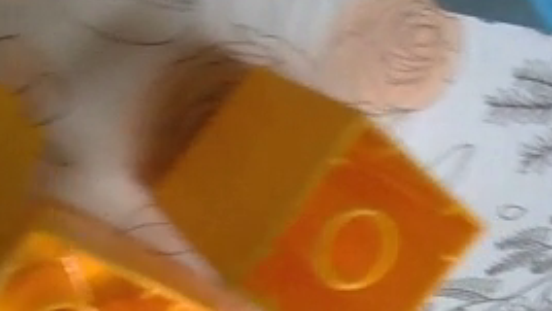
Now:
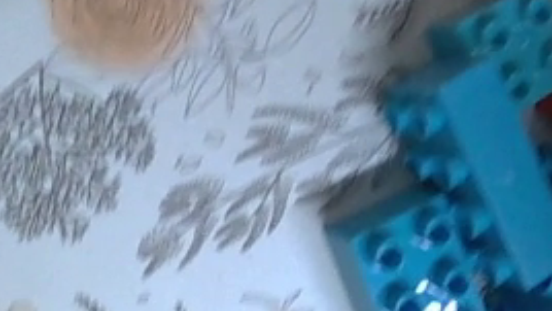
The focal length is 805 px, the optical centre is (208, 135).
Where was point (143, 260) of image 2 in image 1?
out of view
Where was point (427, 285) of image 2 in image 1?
out of view
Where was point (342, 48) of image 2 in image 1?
out of view
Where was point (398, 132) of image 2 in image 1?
out of view
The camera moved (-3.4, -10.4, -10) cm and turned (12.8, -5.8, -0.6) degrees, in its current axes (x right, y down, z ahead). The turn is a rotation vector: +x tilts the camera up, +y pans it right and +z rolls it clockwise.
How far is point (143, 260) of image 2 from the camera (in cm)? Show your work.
In image 1: out of view, so can't triangulate
Estimated depth ≈ 22.5 cm
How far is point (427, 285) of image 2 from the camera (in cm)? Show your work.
In image 1: out of view, so can't triangulate
Estimated depth ≈ 22.5 cm
